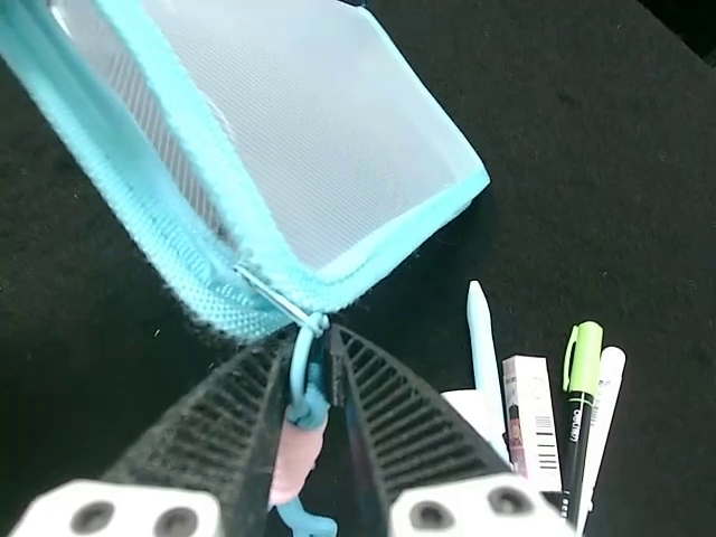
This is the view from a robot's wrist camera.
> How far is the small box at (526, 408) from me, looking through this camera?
Looks like 24.5 cm.
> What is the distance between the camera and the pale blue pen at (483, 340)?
It's roughly 25.5 cm from the lens.
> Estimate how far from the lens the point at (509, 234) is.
Maybe 28.2 cm.
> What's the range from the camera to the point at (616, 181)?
It's 31.0 cm away.
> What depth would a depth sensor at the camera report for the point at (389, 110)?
I'd say 25.5 cm.
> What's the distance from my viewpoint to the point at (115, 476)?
I'd estimate 7.8 cm.
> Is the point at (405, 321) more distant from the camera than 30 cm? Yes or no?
No
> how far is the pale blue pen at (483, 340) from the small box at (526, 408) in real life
Around 3.7 cm, point to point.
